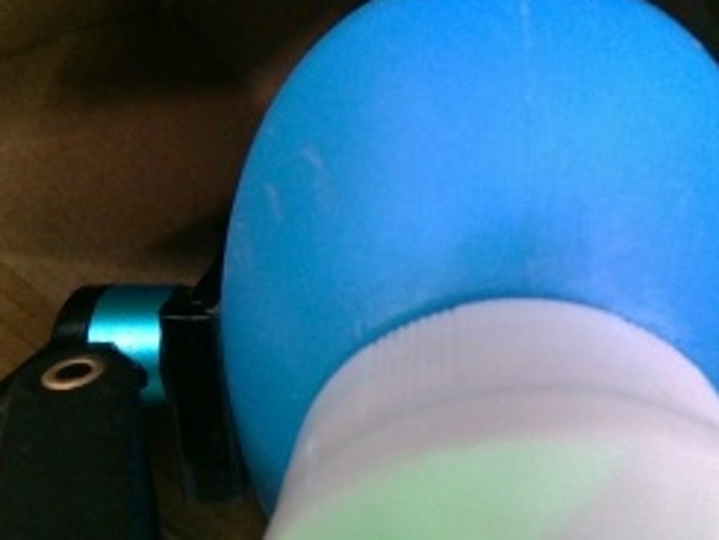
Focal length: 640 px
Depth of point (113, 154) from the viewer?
124 millimeters
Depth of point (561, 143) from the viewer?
67 millimeters
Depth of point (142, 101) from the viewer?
145 millimeters
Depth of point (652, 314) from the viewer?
68 millimeters
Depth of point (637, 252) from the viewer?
68 millimeters
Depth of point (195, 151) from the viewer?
151 millimeters
